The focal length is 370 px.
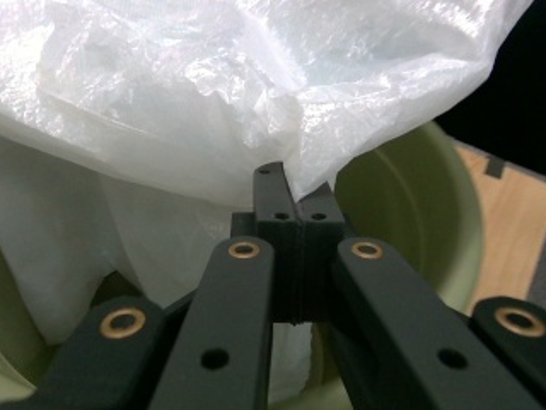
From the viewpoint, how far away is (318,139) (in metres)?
0.11

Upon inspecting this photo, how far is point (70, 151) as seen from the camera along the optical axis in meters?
0.10

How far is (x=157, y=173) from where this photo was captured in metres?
0.11

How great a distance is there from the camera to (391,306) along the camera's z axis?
0.200 ft

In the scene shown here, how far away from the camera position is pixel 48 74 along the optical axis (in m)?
0.10

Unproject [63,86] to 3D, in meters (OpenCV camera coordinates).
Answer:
(-0.060, -0.034, 0.104)

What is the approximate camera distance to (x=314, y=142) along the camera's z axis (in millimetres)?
105

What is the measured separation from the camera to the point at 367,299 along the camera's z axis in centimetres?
6.2

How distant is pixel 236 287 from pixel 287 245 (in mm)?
23

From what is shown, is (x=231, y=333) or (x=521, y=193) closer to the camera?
(x=231, y=333)

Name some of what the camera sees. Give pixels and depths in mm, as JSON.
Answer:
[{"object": "bag", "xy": [200, 103], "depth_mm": 105}]

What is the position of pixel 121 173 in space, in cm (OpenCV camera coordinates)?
(-4.6, -1.0, 11.2)

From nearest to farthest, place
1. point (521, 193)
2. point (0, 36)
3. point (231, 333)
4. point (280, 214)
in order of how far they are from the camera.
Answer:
point (231, 333) < point (280, 214) < point (0, 36) < point (521, 193)

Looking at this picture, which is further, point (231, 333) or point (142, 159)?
point (142, 159)

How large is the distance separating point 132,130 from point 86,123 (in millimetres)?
13

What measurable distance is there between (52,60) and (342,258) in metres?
0.10

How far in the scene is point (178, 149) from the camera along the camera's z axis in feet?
0.36
